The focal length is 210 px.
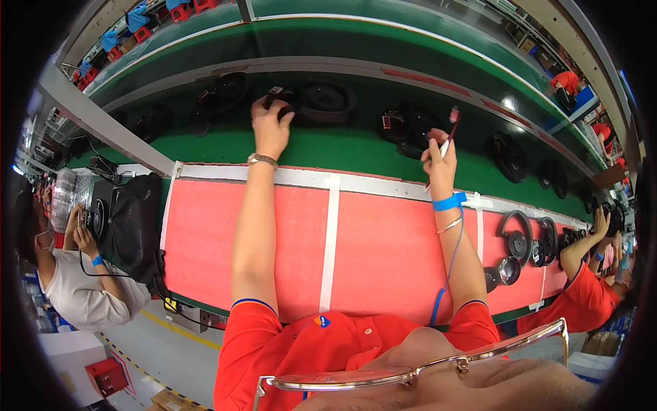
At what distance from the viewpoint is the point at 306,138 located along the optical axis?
454 mm

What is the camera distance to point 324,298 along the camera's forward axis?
0.375m

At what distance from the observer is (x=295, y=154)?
46.0 cm

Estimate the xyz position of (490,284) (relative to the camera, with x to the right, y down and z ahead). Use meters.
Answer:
(0.361, 0.169, 0.356)

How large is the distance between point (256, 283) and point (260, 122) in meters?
0.292

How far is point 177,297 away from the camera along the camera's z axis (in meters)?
0.366

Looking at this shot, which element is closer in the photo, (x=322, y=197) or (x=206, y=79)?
(x=322, y=197)

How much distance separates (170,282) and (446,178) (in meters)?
0.628

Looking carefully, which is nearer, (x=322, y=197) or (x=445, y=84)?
(x=322, y=197)

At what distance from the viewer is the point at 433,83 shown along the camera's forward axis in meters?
0.492

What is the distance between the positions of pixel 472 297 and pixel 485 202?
0.254 metres

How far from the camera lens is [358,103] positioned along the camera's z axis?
0.438 meters

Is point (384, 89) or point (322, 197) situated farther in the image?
point (384, 89)

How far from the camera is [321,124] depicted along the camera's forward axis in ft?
1.469

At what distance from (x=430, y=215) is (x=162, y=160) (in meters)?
0.682

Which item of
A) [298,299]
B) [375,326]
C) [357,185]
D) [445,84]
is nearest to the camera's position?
[375,326]

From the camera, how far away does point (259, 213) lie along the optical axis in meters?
0.344

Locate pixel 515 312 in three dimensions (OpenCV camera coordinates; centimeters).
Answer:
(54.2, 30.2, 38.1)

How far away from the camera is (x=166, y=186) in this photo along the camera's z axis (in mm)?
417

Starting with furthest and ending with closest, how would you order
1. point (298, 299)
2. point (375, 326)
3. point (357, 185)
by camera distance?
point (357, 185) → point (298, 299) → point (375, 326)

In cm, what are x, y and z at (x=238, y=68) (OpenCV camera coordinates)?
(-29.8, -45.3, 50.3)

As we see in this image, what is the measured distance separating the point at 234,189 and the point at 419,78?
1.943ft

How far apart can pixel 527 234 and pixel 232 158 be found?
2.587 feet
